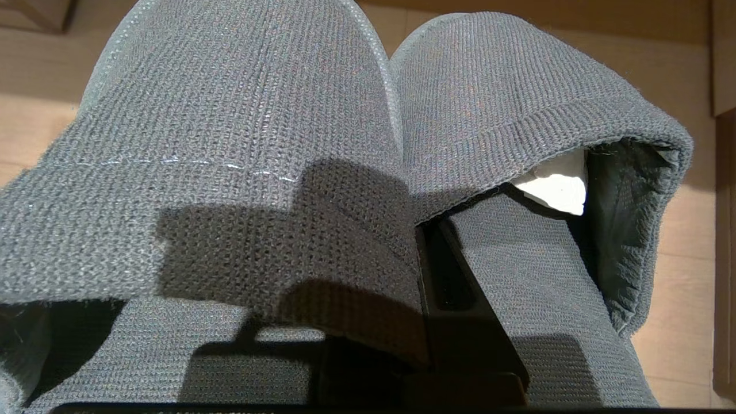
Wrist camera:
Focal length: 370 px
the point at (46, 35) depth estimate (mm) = 667
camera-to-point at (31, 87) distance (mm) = 651
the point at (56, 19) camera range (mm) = 652
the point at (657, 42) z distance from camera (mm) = 645
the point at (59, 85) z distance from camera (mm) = 651
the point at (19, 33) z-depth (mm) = 667
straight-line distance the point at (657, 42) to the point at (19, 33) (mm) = 1142
